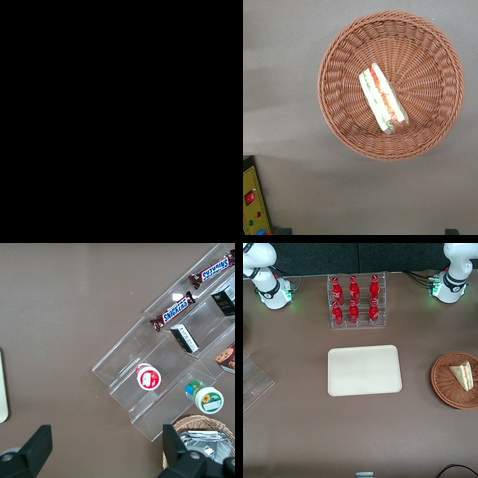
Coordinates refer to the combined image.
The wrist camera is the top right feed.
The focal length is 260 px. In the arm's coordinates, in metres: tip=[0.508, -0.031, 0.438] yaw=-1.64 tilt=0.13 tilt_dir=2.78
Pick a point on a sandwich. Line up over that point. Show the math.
Sandwich: pixel (383, 98)
Going straight down, the gripper lands at: (388, 129)
Offset right in the picture ≈ -0.011 m
Offset up in the picture ≈ 0.051 m
Picture right, in the arm's axes = (cos(yaw), sin(yaw)) = (cos(-1.64), sin(-1.64)) = (-0.069, -0.998)
Picture up, in the arm's axes = (-sin(yaw), cos(yaw)) = (0.998, -0.069)
Move = offset right · picture right + offset up · picture up = -0.011 · (-0.069, -0.998) + 0.051 · (0.998, -0.069) = (0.052, 0.007) m
Goal = tip + move = (0.508, -0.031) + (0.052, 0.007) = (0.560, -0.024) m
Length of the move = √(0.052² + 0.007²) = 0.052 m
Lined up before the move (within 0.02 m)? 0.052 ≥ 0.02, so no
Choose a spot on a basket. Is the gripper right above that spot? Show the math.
Basket: pixel (433, 120)
Going straight down, the gripper lands at: (388, 129)
Offset right in the picture ≈ 0.094 m
Offset up in the picture ≈ -0.001 m
Picture right, in the arm's axes = (cos(yaw), sin(yaw)) = (cos(-1.64), sin(-1.64)) = (-0.069, -0.998)
Picture up, in the arm's axes = (-sin(yaw), cos(yaw)) = (0.998, -0.069)
Move = offset right · picture right + offset up · picture up = 0.094 · (-0.069, -0.998) + (-0.001) · (0.998, -0.069) = (-0.007, -0.094) m
Goal = tip + move = (0.508, -0.031) + (-0.007, -0.094) = (0.501, -0.125) m
Length of the move = √((-0.007)² + (-0.094)²) = 0.094 m
Lined up (within 0.02 m)? 0.094 ≥ 0.02, so no
